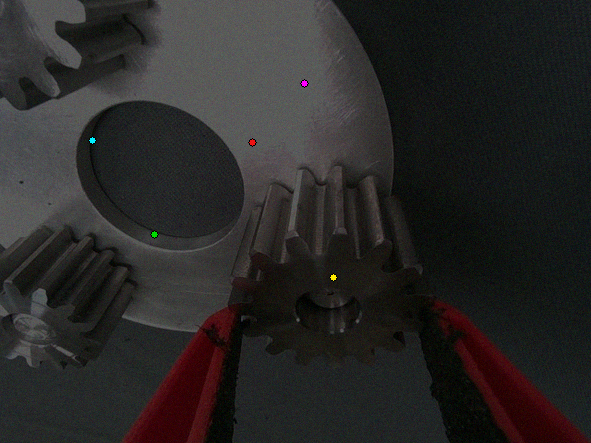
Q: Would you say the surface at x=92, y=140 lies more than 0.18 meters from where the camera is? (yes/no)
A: No.
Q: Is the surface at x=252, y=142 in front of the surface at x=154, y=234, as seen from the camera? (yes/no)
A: Yes.
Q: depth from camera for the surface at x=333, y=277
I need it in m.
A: 0.079 meters.
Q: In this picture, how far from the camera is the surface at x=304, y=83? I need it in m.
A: 0.086 meters.
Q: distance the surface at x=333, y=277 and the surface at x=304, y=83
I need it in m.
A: 0.047 meters.
